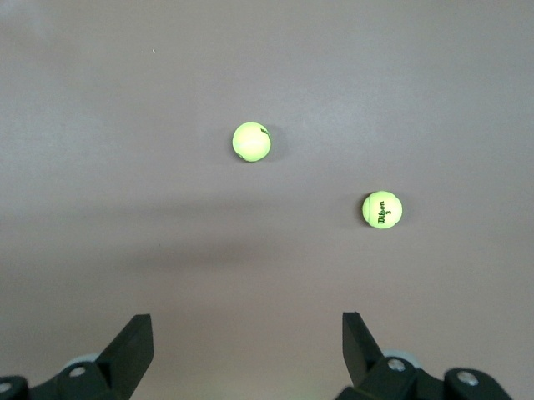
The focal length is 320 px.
Input: vertical offset of the yellow-green tennis ball @ (251, 142) from the tool axis in the gripper's frame, in centimeters? Reply in plain English.
Output: Approximately 11.5 centimetres up.
Input: Compute the distance along the gripper's forward axis from the finger tips to the yellow-green tennis ball @ (251, 142). Answer in centimeters. Reply in plain English.
Output: Around 39.8 centimetres forward.
